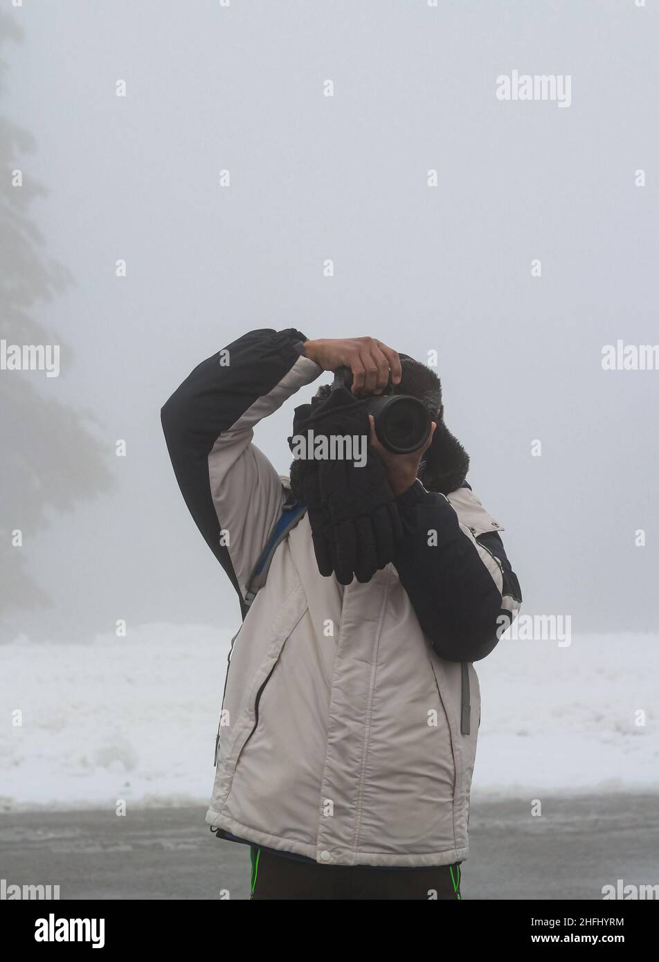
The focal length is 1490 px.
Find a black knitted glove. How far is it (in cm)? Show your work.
Position in the image: (347, 493)
Endpoints: (332, 392), (363, 580)
Size in the image = sqrt((363 - 332)^2 + (580 - 392)^2) = 191 px
Actual size ≈ 30.1 cm
Depth = focal length * actual size / size in the image = 1490 * 30.1 / 191 = 234.8 cm
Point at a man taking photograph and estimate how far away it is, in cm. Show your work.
Position in the image: (342, 621)
Endpoints: (300, 332), (373, 897)
Size in the image = sqrt((373 - 300)^2 + (897 - 332)^2) = 570 px
Actual size ≈ 89.9 cm
Depth = focal length * actual size / size in the image = 1490 * 89.9 / 570 = 235.0 cm
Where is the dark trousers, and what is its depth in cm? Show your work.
Position in the image: (347, 880)
Endpoints: (252, 876), (458, 884)
Size in the image = sqrt((458 - 252)^2 + (884 - 876)^2) = 206 px
Actual size ≈ 31.7 cm
Depth = focal length * actual size / size in the image = 1490 * 31.7 / 206 = 229.3 cm
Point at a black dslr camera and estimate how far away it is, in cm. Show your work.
Position in the image: (392, 416)
Endpoints: (337, 369), (425, 441)
Size in the image = sqrt((425 - 337)^2 + (441 - 369)^2) = 114 px
Actual size ≈ 18.2 cm
Depth = focal length * actual size / size in the image = 1490 * 18.2 / 114 = 237.9 cm
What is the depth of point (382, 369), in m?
2.41
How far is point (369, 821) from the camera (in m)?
2.29
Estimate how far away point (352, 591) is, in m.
2.37
